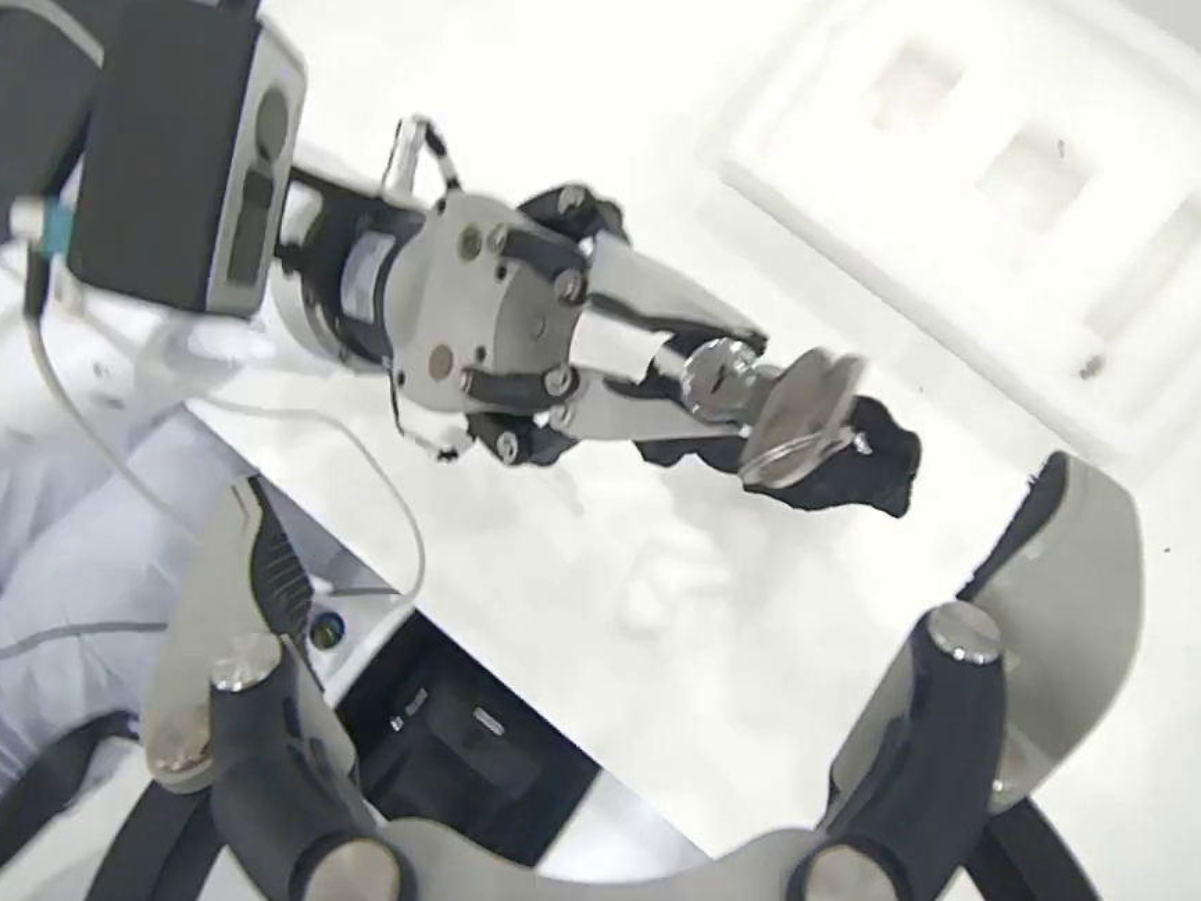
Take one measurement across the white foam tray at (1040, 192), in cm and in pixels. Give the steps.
Physical size ≈ 22.0 cm
Opposite edges: (922, 327), (1152, 27)
Size in pixels = √((1152 - 922)² + (327 - 27)²) = 378 px
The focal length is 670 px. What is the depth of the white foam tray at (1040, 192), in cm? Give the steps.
Depth = focal length × physical size / size in pixels = 670 × 22.0 / 378 = 39.0 cm
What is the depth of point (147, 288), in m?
0.143
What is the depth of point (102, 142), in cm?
13.9
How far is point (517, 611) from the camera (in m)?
0.484
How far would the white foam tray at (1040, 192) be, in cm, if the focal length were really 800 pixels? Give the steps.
Depth = focal length × physical size / size in pixels = 800 × 22.0 / 378 = 46.6 cm
